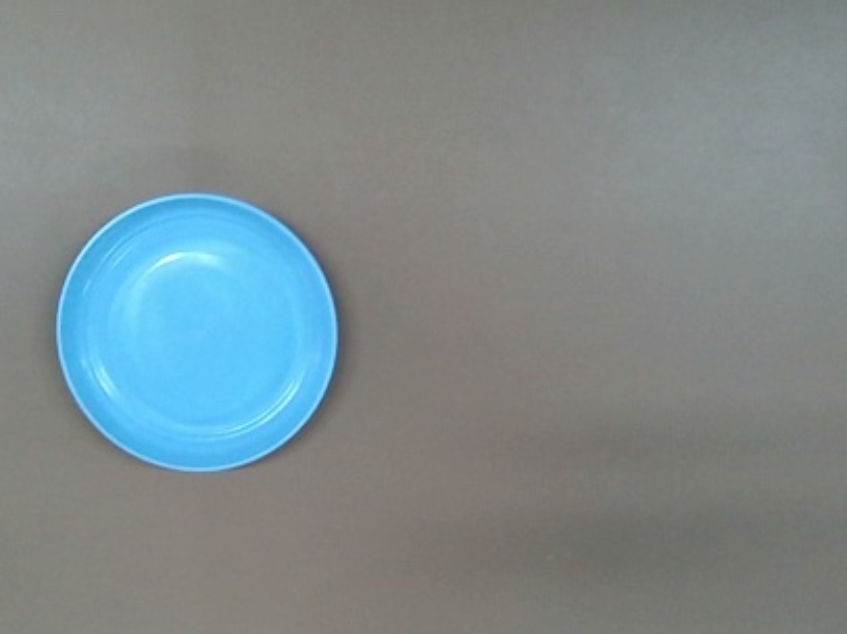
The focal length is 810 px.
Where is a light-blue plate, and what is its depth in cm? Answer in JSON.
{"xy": [195, 305], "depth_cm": 58.8}
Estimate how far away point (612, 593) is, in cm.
64.2
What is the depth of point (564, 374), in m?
0.610
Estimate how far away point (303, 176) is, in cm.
58.0
